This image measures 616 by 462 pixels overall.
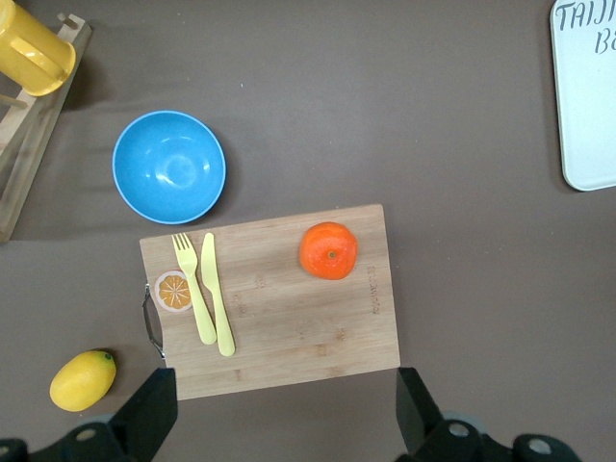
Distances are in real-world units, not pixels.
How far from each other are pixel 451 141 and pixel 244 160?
28.2 centimetres

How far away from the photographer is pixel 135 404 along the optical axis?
0.121m

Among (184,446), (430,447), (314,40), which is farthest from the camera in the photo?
(184,446)

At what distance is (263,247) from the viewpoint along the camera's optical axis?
50.3 centimetres

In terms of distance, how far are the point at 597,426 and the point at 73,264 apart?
81.4cm

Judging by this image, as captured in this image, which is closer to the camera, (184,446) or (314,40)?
(314,40)

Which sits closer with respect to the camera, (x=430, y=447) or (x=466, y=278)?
(x=430, y=447)

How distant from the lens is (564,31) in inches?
19.33

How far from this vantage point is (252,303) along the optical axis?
1.684ft

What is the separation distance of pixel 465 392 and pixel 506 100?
0.424 metres

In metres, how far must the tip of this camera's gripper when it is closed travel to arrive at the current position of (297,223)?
0.346

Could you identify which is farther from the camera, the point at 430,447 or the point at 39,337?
the point at 39,337

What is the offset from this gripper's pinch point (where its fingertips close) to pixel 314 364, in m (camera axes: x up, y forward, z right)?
(-0.122, 0.366, 0.015)

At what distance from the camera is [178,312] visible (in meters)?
0.509

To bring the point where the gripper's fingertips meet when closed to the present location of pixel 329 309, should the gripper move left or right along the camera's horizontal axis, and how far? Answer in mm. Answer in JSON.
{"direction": "right", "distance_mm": 36}

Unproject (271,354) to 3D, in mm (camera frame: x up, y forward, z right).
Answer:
(-169, 525, -55)

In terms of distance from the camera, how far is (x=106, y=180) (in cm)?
49.7

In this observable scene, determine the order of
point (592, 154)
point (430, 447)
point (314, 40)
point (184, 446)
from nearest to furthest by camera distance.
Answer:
point (430, 447) < point (314, 40) < point (592, 154) < point (184, 446)

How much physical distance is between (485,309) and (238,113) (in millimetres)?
445

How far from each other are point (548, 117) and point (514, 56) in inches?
3.77

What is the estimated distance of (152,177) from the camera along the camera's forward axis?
1.567 feet

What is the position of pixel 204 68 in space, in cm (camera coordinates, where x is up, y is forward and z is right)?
(21.7, 48.3, -13.9)

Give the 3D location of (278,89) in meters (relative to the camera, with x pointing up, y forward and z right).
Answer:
(0.191, 0.490, -0.043)

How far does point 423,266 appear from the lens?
0.529 metres

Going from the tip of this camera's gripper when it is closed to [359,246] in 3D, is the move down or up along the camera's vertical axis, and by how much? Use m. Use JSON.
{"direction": "up", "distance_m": 0.046}

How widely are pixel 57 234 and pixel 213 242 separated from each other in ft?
0.708

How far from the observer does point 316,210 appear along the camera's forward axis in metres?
0.513
